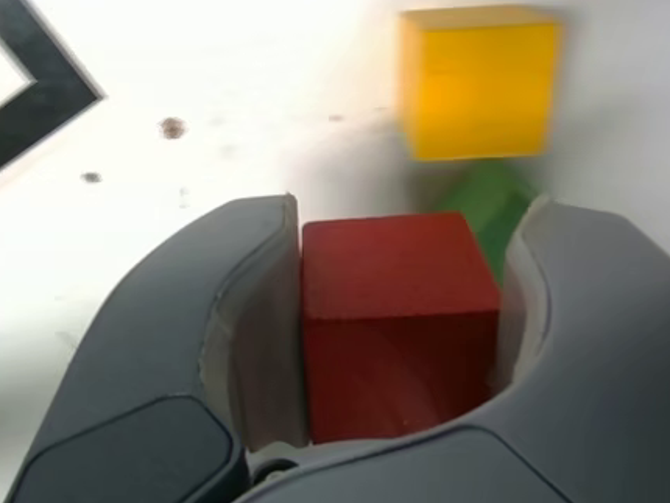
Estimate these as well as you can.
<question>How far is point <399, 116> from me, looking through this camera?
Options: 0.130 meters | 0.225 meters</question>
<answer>0.225 meters</answer>
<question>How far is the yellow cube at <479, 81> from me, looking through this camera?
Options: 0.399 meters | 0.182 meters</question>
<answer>0.182 meters</answer>
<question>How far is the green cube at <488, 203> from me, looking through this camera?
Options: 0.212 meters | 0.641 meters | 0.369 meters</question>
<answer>0.212 meters</answer>
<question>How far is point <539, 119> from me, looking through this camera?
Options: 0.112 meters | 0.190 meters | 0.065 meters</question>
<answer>0.190 meters</answer>
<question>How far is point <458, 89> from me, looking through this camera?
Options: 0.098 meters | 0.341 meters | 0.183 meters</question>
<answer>0.183 meters</answer>
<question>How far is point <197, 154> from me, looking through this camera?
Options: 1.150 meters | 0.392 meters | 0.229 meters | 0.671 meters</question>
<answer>0.229 meters</answer>
